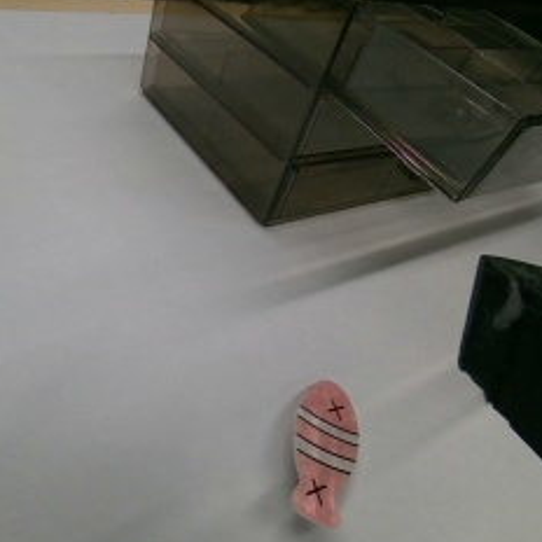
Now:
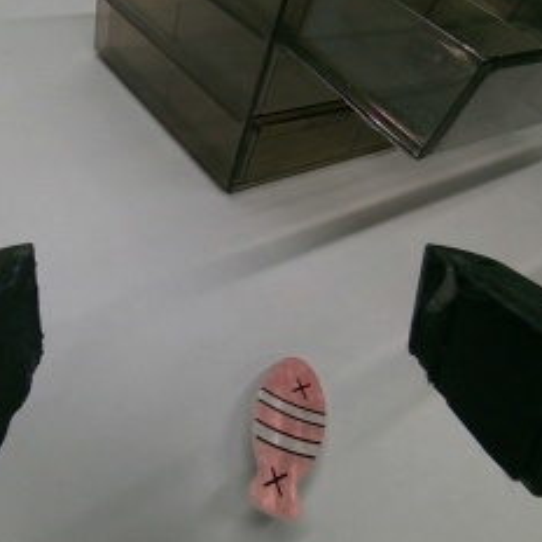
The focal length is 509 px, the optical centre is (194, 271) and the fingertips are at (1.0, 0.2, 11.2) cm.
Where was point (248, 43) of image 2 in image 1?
[294, 90]
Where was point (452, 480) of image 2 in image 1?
[478, 505]
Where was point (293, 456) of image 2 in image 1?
[330, 470]
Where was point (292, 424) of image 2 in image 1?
[329, 441]
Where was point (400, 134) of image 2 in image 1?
[439, 178]
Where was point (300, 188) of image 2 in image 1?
[330, 225]
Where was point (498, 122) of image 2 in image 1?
[514, 176]
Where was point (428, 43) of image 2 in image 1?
[455, 101]
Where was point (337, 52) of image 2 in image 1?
[378, 103]
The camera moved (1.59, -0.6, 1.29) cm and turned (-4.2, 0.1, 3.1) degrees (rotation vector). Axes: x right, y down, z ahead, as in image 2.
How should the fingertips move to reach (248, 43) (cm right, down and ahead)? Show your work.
Same point in image 1: (294, 90)
Lens distortion: small
Without the rotation = (294, 90) rotated by (4.2, -0.1, -3.1) degrees = (285, 42)
Parallax in x = 285 - 248 = 37 px
Pixels from centre = 285 - 194 = 91 px
Depth = (focal length · move right - pixels from centre · move ahead) / parallax = (509 · 1.59 - 91 · 1.29) / 37 = (809.31 - 117.39) / 37 = 691.92 / 37 = 18.7 cm
Right of the camera = (x - centre x) · depth / focal length = (248 - 194) · 18.7 / 509 = 2.0 cm
Down from the camera = (y - centre y) · depth / focal length = (43 - 271) · 18.7 / 509 = -8.4 cm
From the fingertips = (right, down, depth) - fingertips = (2.0, -8.4, 18.7) - (1.0, 0.2, 11.2) = (1.0, -8.6, 7.5) cm
Would the fingertips close on that exact spot? no
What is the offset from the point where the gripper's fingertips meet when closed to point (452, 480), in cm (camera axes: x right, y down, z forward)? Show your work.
Same point in image 1: (478, 505)
Lens distortion: small
Without the rotation = (478, 505) rotated by (4.2, -0.1, -3.1) degrees = (480, 446)
Parallax in y = 446 - 480 = -34 px
Pixels from centre = 446 - 271 = 175 px
Depth = (focal length · move down - pixels from centre · move ahead) / parallax = (509 · (-0.6) - 175 · 1.29) / (-34) = (-305.4 - 225.75) / (-34) = -531.15 / (-34) = 15.6 cm
Right of the camera = (x - centre x) · depth / focal length = (452 - 194) · 15.6 / 509 = 7.9 cm
Down from the camera = (y - centre y) · depth / focal length = (480 - 271) · 15.6 / 509 = 6.4 cm
From the fingertips = (right, down, depth) - fingertips = (7.9, 6.4, 15.6) - (1.0, 0.2, 11.2) = (6.9, 6.2, 4.4) cm
Would the fingertips close on that exact spot? no
